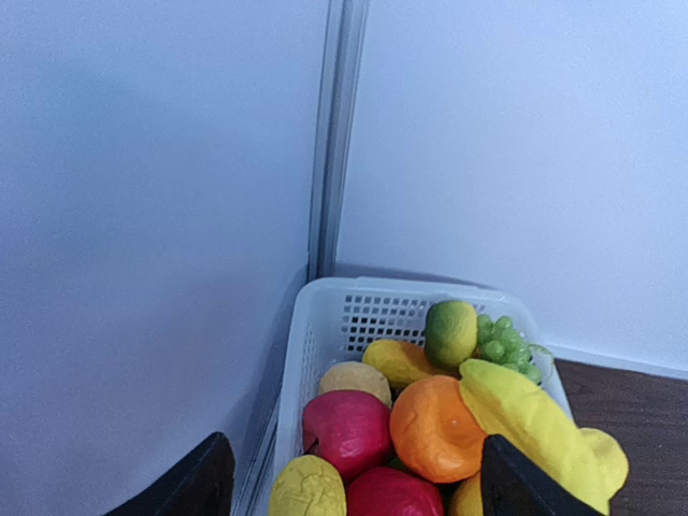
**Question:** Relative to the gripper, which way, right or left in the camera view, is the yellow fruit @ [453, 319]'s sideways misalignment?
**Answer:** Right

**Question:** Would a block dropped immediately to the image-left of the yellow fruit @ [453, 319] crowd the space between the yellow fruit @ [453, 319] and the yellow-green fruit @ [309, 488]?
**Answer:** Yes

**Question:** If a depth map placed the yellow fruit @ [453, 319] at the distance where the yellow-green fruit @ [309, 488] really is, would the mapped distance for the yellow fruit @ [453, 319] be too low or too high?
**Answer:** Too low

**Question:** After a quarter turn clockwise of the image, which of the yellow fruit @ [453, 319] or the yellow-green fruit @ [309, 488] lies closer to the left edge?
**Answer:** The yellow-green fruit

